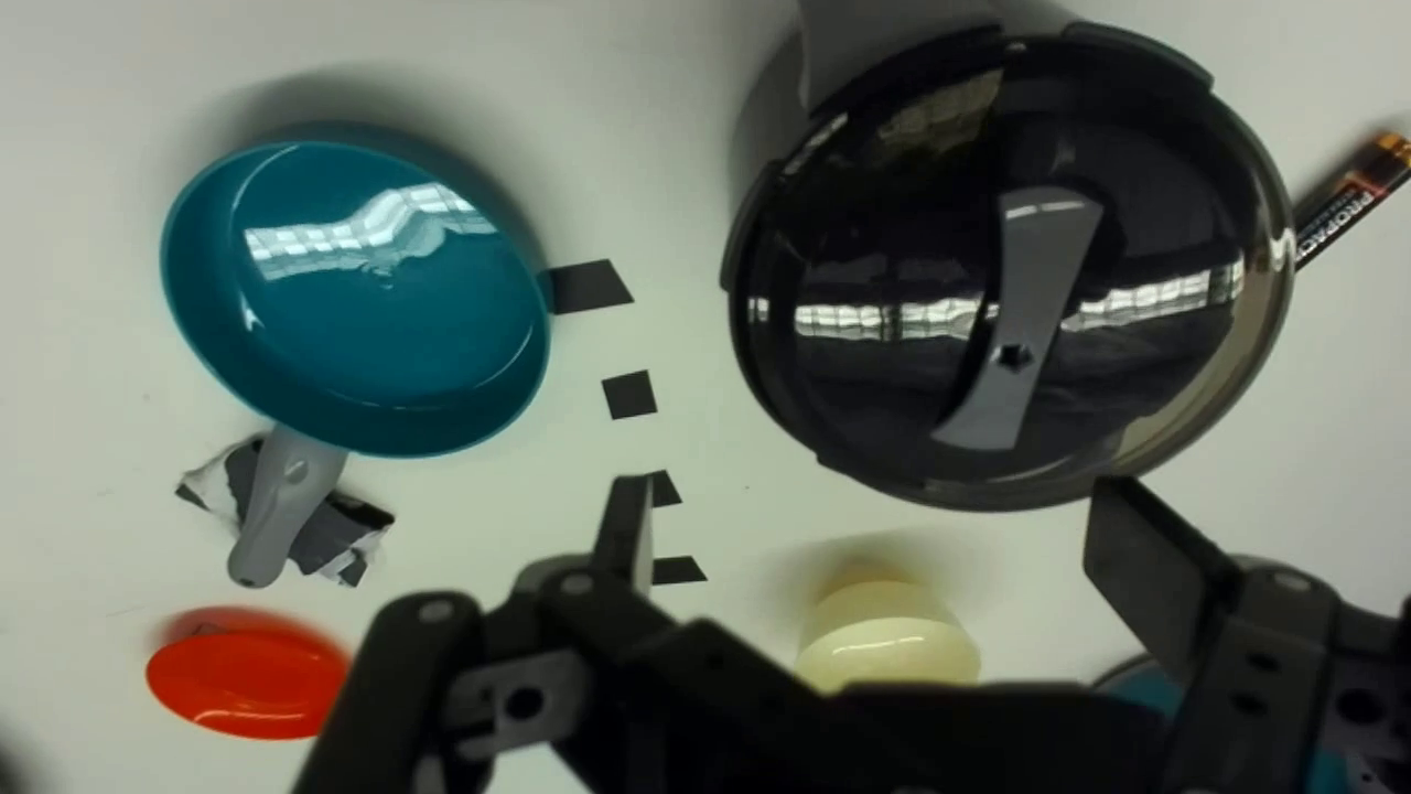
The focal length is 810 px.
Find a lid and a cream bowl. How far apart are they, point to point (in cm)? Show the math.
Lid: pixel (947, 265), depth ≈ 16.3 cm
Cream bowl: pixel (884, 640), depth ≈ 34.9 cm
Gap across the image ≈ 13.4 cm
Depth gap = 34.9 - 16.3 = 18.6 cm
Total distance = sqrt(gap across the image^2 + depth gap^2) = sqrt(13.4^2 + 18.6^2) = 22.9 cm
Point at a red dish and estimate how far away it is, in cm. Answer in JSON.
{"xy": [248, 689], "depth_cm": 40.7}
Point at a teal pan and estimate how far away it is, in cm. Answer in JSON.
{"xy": [359, 302], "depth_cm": 26.9}
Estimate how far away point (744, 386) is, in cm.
29.8
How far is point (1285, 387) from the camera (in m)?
0.30
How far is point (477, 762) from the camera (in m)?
0.11
